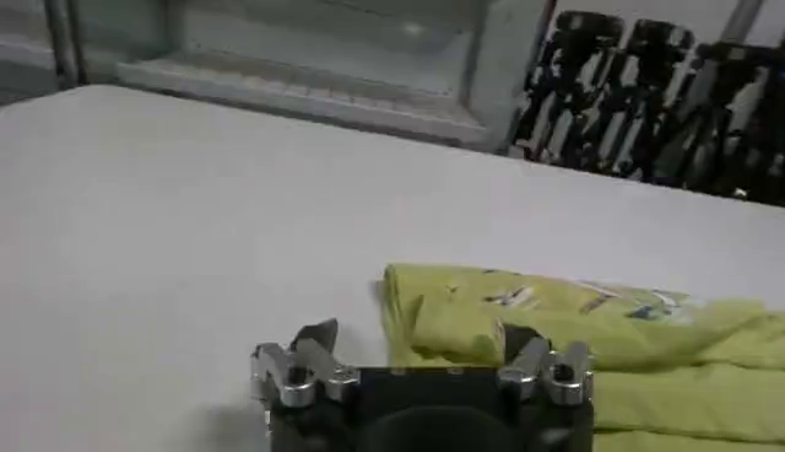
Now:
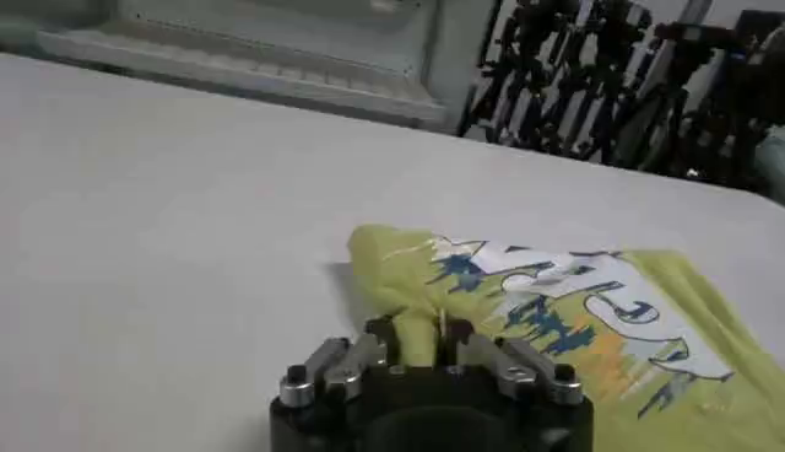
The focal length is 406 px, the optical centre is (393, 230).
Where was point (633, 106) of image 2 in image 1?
[674, 125]
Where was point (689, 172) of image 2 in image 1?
[737, 191]
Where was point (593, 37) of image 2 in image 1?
[633, 59]
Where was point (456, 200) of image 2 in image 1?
[521, 216]
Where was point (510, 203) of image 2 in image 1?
[571, 219]
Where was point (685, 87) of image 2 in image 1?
[728, 106]
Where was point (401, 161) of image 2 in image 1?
[464, 179]
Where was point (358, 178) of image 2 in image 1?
[429, 195]
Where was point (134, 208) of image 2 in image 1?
[244, 219]
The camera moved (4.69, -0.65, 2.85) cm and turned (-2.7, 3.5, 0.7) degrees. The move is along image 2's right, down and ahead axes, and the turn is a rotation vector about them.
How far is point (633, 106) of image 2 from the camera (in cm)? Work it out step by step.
Same point in image 1: (674, 125)
Lens distortion: small
Without the rotation = (674, 125) rotated by (2.7, -3.5, -0.7) degrees = (641, 106)
Disparity in x = 641 - 633 = 8 px, too small to triangulate
Depth: about 140.6 cm
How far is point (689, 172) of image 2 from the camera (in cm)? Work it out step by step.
Same point in image 1: (737, 191)
Lens distortion: small
Without the rotation = (737, 191) rotated by (2.7, -3.5, -0.7) degrees = (698, 170)
Disparity in x = 698 - 689 = 9 px, too small to triangulate
Depth: about 124.7 cm
